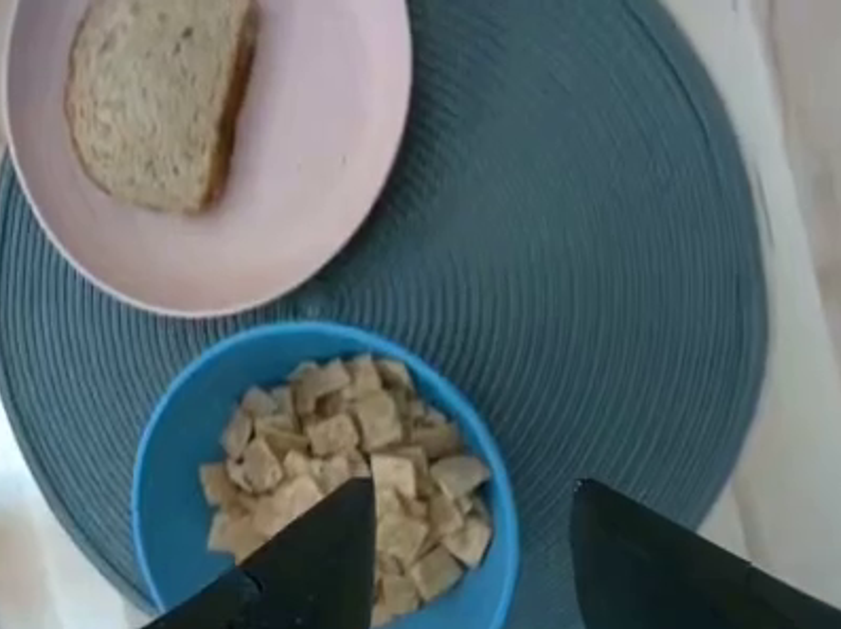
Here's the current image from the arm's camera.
Q1. To centre the pink plate at x=208, y=263 by extending the frame, which side should I extend, left or right?
A1. Left.

Q2. Which image half, left or right, should the arm drop a lid in so it shares a side with the part of the pink plate at x=208, y=263?
A2. Left.

